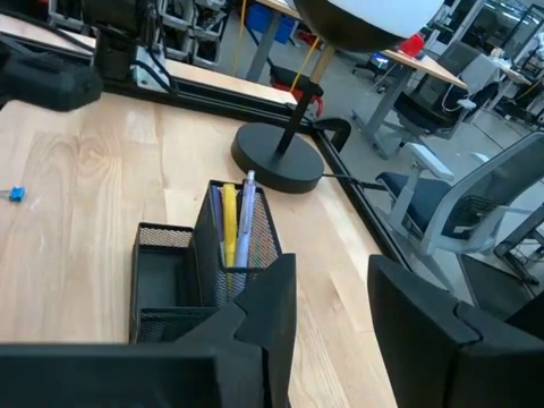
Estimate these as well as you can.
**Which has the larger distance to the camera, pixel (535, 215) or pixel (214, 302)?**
Pixel (535, 215)

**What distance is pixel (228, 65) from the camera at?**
2.72m

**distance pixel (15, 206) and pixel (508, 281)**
2.56m

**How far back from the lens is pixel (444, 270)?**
2.00m

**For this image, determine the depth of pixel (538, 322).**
1.57m

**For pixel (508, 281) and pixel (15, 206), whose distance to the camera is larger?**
Pixel (508, 281)

